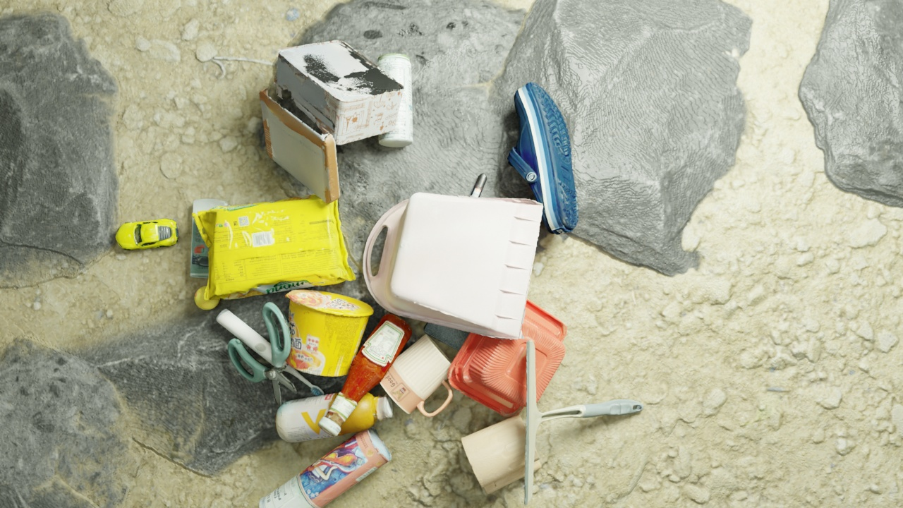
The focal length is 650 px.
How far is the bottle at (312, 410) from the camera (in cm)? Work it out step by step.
Endpoints: (275, 424), (391, 404)
True size ≈ 19.0 cm
Size in the image = √((391 − 275)² + (424 − 404)²) = 118 px
Distance from the camera = focal length × true size / size in the image = 650 × 19.0 / 118 = 104.7 cm
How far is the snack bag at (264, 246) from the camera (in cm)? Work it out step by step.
Endpoints: (195, 301), (353, 270)
True size ≈ 26.5 cm
Size in the image = √((353 − 195)² + (301 − 270)²) = 161 px
Distance from the camera = focal length × true size / size in the image = 650 × 26.5 / 161 = 107.0 cm
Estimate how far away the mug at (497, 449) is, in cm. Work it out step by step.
Endpoints: (464, 449), (524, 424)
True size ≈ 10.7 cm
Size in the image = √((524 − 464)² + (449 − 424)²) = 65 px
Distance from the camera = focal length × true size / size in the image = 650 × 10.7 / 65 = 107.0 cm
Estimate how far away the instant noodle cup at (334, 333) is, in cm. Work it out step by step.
Endpoints: (288, 313), (373, 313)
True size ≈ 13.6 cm
Size in the image = 373 − 288 = 85 px
Distance from the camera = focal length × true size / size in the image = 650 × 13.6 / 85 = 104.0 cm
